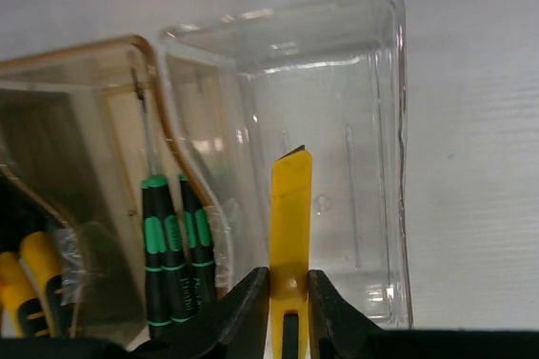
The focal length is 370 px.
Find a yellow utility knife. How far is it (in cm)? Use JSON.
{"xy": [291, 205], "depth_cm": 14.1}
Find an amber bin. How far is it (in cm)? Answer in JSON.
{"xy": [86, 105], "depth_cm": 19.2}
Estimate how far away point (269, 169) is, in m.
0.194
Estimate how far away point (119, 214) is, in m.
0.212
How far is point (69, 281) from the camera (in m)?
0.185
